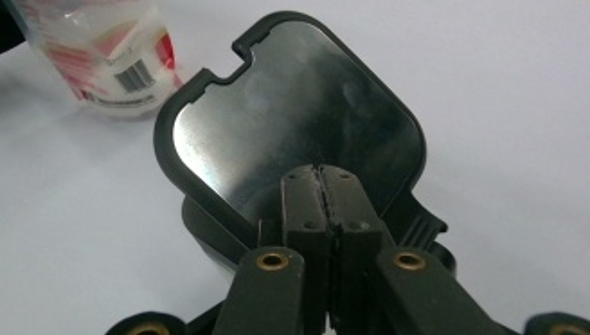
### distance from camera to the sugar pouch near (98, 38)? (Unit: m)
about 0.265 metres

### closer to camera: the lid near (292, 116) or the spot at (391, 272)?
the spot at (391, 272)

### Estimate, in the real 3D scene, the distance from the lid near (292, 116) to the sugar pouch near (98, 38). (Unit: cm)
about 19.7 centimetres

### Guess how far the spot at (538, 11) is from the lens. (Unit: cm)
about 32.3 centimetres

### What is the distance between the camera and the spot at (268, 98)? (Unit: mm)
about 139 millimetres

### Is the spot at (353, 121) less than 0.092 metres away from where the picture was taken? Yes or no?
no

